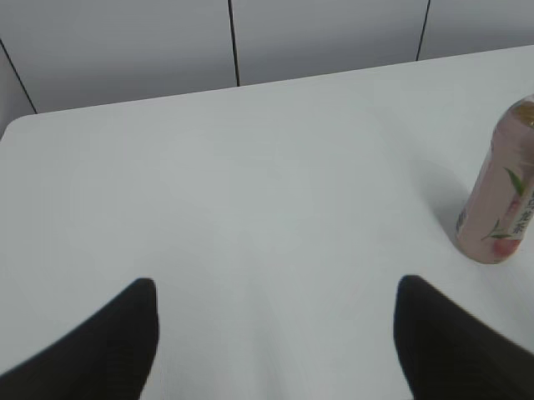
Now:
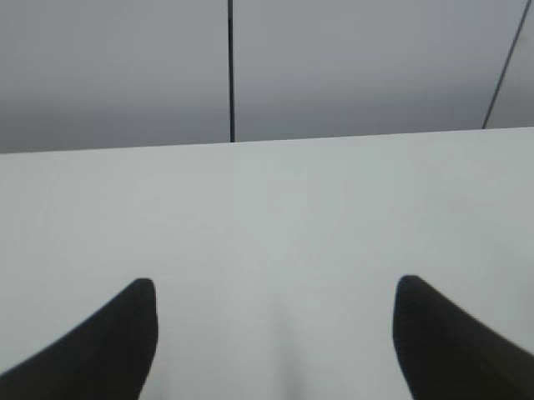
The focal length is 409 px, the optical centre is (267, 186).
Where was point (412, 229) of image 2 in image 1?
[355, 133]
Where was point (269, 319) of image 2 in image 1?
[279, 178]
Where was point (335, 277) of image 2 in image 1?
[311, 158]
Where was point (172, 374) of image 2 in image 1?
[238, 200]
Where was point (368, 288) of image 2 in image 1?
[328, 162]
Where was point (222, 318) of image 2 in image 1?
[257, 179]
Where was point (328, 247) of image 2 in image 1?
[308, 145]
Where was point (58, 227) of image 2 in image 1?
[162, 147]
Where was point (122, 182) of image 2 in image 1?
[187, 121]
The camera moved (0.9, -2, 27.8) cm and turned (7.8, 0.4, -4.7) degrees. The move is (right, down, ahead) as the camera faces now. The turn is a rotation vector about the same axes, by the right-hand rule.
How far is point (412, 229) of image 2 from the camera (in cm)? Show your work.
In image 1: (355, 133)
Lens distortion: small
Without the rotation = (355, 133) rotated by (-7.8, -0.4, 4.7) degrees = (353, 196)
Disparity in x = 353 − 412 = -59 px
Pixels from centre = 353 − 267 = 86 px
Depth = (focal length × move right − pixels from centre × move ahead) / disparity = (409 × 0.9 − 86 × 27.8) / (-59) = (368.1 − 2390.8) / (-59) = -2022.7 / (-59) = 34.3 cm
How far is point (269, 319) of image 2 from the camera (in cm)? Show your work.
In image 1: (279, 178)
Lens distortion: small
Without the rotation = (279, 178) rotated by (-7.8, -0.4, 4.7) degrees = (275, 235)
Disparity in y = 235 − 319 = -84 px
Pixels from centre = 235 − 186 = 49 px
Depth = (focal length × move down − pixels from centre × move ahead) / disparity = (409 × (-2) − 49 × 27.8) / (-84) = (-818 − 1362.2) / (-84) = -2180.2 / (-84) = 26.0 cm
